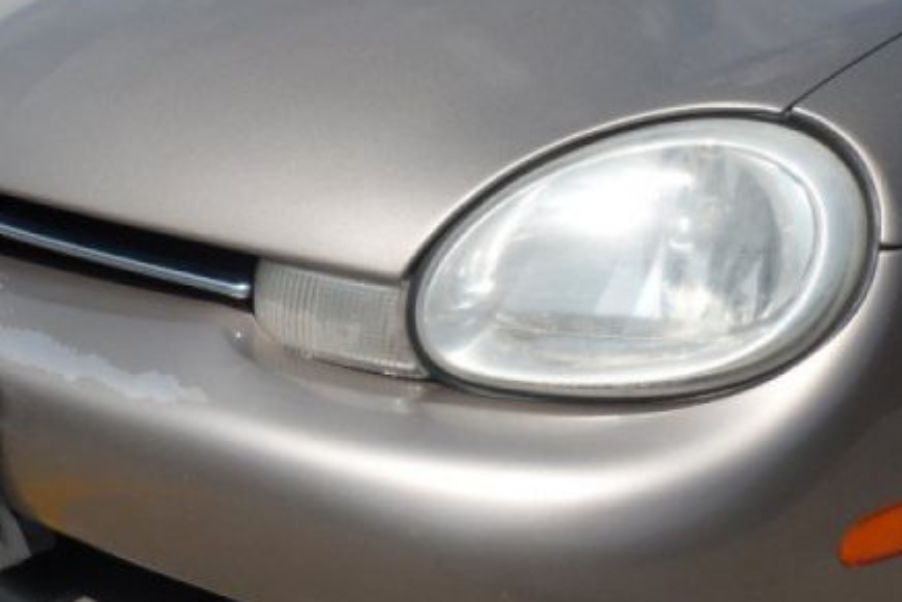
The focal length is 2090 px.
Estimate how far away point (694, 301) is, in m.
1.485
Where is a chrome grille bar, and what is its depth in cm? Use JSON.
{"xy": [48, 228], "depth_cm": 168.5}
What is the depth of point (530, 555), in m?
1.423
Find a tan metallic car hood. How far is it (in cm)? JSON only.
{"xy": [398, 34], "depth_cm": 169.0}
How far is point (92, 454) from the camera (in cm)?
155.9
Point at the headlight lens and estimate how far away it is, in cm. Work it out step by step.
Pixel: (650, 263)
Edges: (414, 321), (865, 209)
Size in the image = sqrt((865 - 414)**2 + (321 - 209)**2) = 465 px
Real size ~ 33.4 cm
Distance = focal length * real size / size in the image = 2090 * 33.4 / 465 = 150.1 cm
